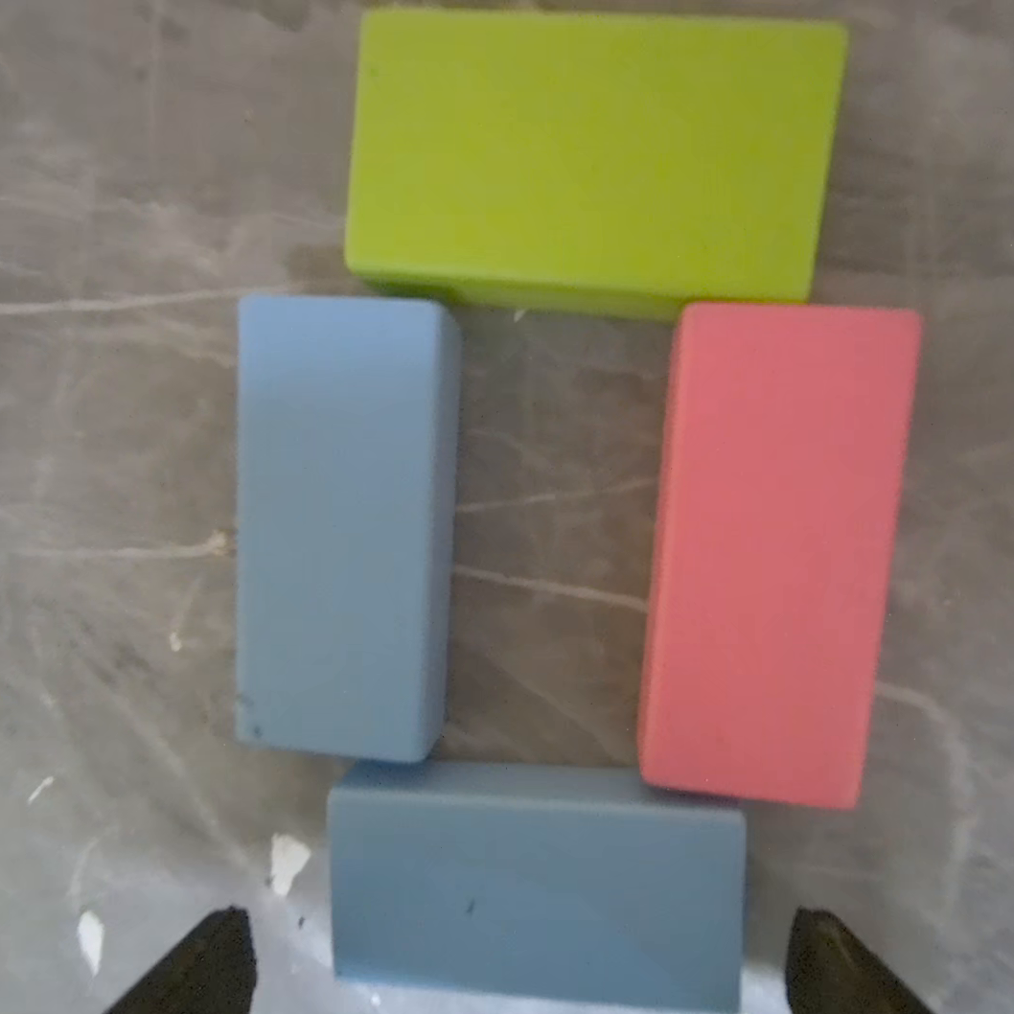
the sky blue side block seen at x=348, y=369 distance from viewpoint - 8.6 centimetres
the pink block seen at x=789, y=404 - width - 2.9 centimetres
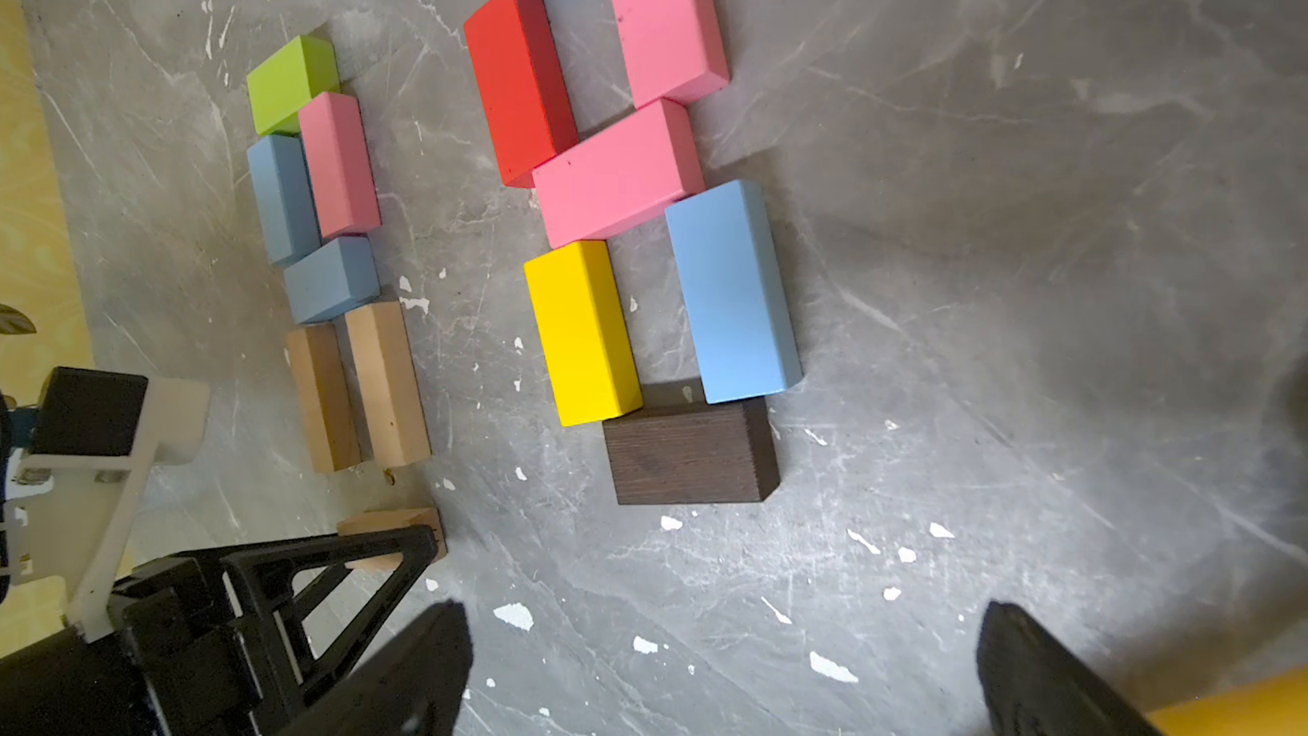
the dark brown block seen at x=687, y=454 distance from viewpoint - 17.9 centimetres
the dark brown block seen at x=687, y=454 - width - 3.1 centimetres
